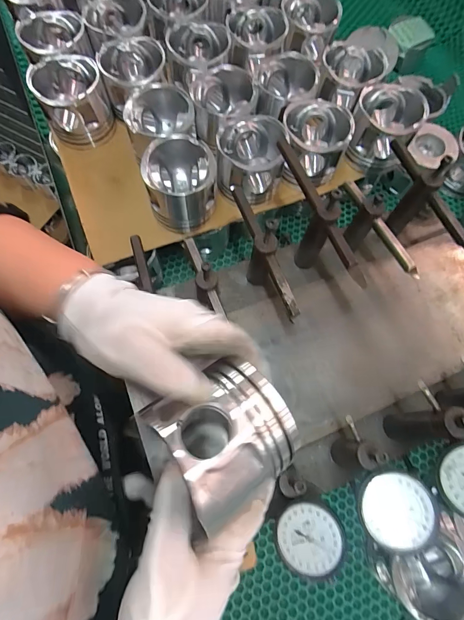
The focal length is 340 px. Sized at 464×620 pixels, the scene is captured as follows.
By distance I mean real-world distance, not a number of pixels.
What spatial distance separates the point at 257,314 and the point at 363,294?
12.3 centimetres

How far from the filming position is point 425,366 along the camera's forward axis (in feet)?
1.13

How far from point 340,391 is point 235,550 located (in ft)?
0.57

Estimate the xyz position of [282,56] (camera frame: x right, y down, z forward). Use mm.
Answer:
(67, -337, 447)

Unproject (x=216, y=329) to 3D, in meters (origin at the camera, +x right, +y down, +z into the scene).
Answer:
(-0.010, 0.013, 0.223)

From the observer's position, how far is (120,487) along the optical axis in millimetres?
250

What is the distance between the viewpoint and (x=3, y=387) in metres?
0.15

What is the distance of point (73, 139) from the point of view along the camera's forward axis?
46.3cm

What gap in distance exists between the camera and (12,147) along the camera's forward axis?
45.19 inches

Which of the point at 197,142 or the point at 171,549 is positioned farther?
the point at 197,142

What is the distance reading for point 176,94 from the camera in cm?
42.6

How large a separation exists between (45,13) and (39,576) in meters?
0.63

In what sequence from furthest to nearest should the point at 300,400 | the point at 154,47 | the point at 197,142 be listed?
1. the point at 154,47
2. the point at 197,142
3. the point at 300,400

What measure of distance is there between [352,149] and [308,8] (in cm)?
24.9

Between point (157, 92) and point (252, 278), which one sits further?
point (157, 92)

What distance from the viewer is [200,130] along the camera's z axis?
0.43 metres

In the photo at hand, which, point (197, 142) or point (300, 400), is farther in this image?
point (197, 142)

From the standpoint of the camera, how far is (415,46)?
62.7cm

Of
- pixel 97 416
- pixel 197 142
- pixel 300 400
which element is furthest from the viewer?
pixel 197 142

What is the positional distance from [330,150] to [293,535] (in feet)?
1.31

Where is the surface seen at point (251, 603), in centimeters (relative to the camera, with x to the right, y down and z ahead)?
(2.2, 33.2, 38.1)

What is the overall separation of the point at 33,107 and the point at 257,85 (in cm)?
42.8

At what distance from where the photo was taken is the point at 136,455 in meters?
0.29
